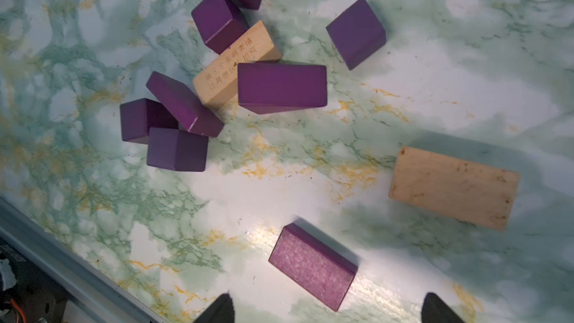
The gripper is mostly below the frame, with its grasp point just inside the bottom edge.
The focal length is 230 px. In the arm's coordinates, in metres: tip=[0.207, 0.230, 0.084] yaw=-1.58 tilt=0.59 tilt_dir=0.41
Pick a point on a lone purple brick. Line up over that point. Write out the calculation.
Lone purple brick: pixel (314, 265)
Going straight down, the gripper lands at: (348, 259)
Offset right in the image ≈ -0.023 m
Offset up in the image ≈ -0.004 m
Image right, in the arm's axes = (cos(yaw), sin(yaw)) = (cos(-1.58), sin(-1.58)) = (-0.009, -1.000)
Image up, in the arm's axes = (-sin(yaw), cos(yaw)) = (1.000, -0.009)
Move = offset right × image right + offset up × image up = -0.023 × (-0.009, -1.000) + (-0.004) × (1.000, -0.009) = (-0.004, 0.023) m
Target = tip + move = (0.207, 0.230) + (-0.004, 0.023) = (0.203, 0.253) m
Distance to move = √((-0.004)² + 0.023²) = 0.023 m
Lined up before the move (within 0.02 m)? 0.023 ≥ 0.02, so no
